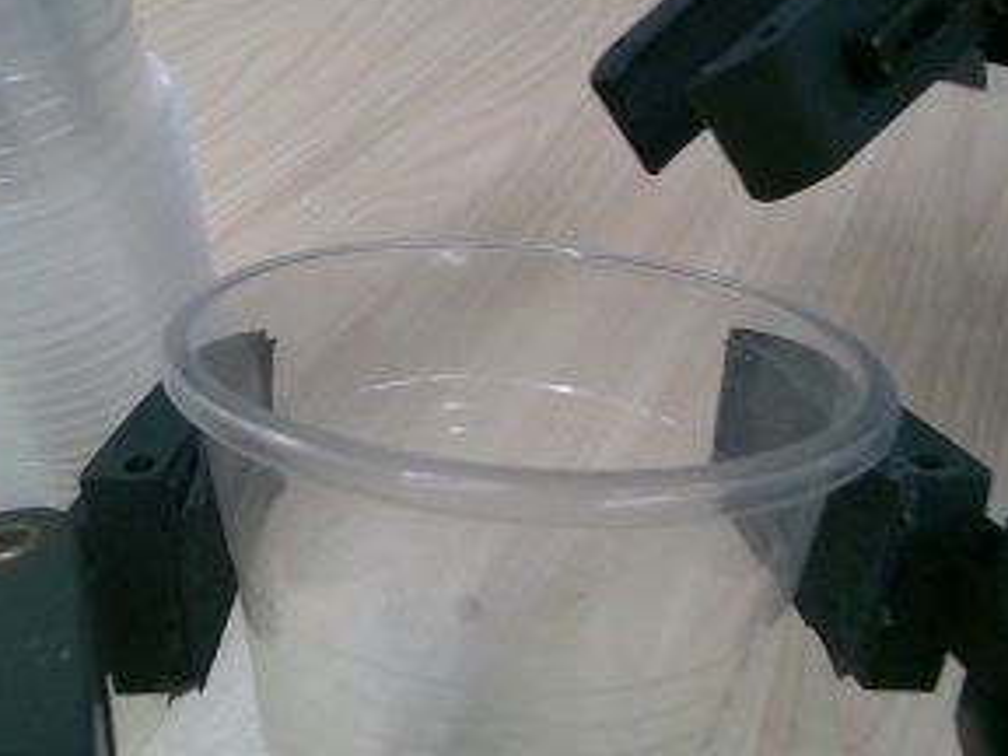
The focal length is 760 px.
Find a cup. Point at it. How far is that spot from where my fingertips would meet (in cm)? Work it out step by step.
Where the fingertips would meet: at (488, 386), depth ~ 11.4 cm
Cup: at (519, 558), depth ~ 5.9 cm
Forward = object depth - fingertip depth = 5.9 - 11.4 = -5.5 cm
Right of the fingertips ~ -0.2 cm
Down from the fingertips ~ 1.0 cm
Distance = sqrt(forward**2 + right**2 + down**2) = sqrt((-5.5)**2 + (-0.2)**2 + 1.0**2) = 5.6 cm
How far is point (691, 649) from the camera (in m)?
0.07
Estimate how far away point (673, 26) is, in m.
0.14
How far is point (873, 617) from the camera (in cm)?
7.4
